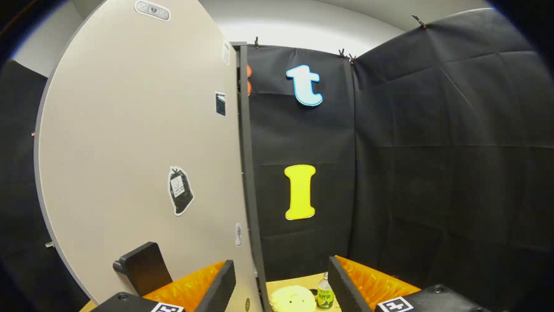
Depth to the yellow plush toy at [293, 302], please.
0.504 m

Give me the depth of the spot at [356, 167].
1.046 m

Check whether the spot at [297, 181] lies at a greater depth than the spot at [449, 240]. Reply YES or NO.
YES

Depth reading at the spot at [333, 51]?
1.080 m

